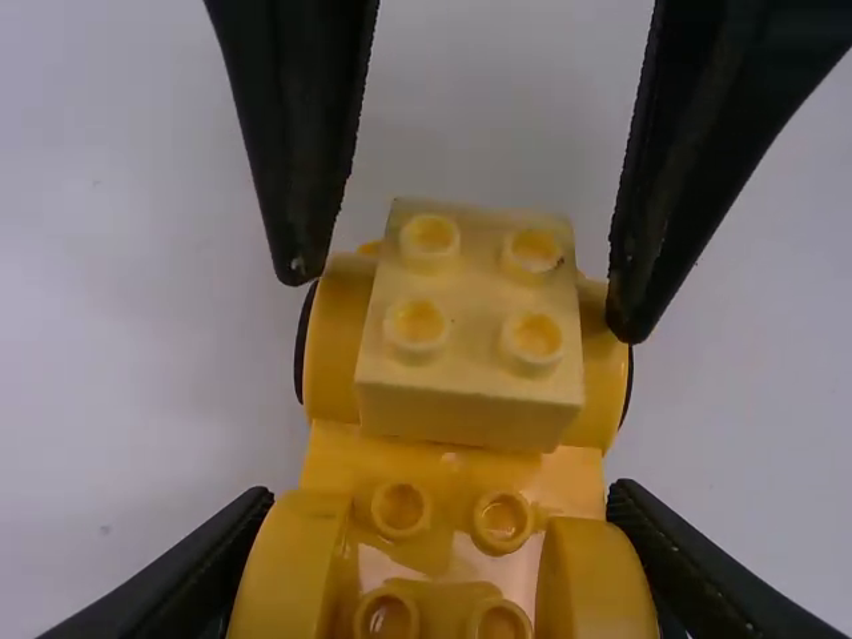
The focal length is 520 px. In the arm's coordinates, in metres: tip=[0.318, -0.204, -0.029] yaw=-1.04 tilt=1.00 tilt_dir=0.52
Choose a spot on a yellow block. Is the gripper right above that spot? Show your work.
Yellow block: pixel (471, 352)
Where the gripper would land: (440, 513)
Offset right in the image ≈ 0.005 m
Offset up in the image ≈ 0.016 m
Image right, in the arm's axes = (cos(yaw), sin(yaw)) = (cos(-1.04), sin(-1.04)) = (0.506, -0.862)
Image up, in the arm's axes = (-sin(yaw), cos(yaw)) = (0.862, 0.506)
Move = offset right × image right + offset up × image up = 0.005 × (0.506, -0.862) + 0.016 × (0.862, 0.506) = (0.016, 0.004) m
Goal = tip + move = (0.318, -0.204) + (0.016, 0.004) = (0.334, -0.200) m
Length of the move = √(0.016² + 0.004²) = 0.016 m
Lined up (within 0.02 m)? 0.016 < 0.02, so yes
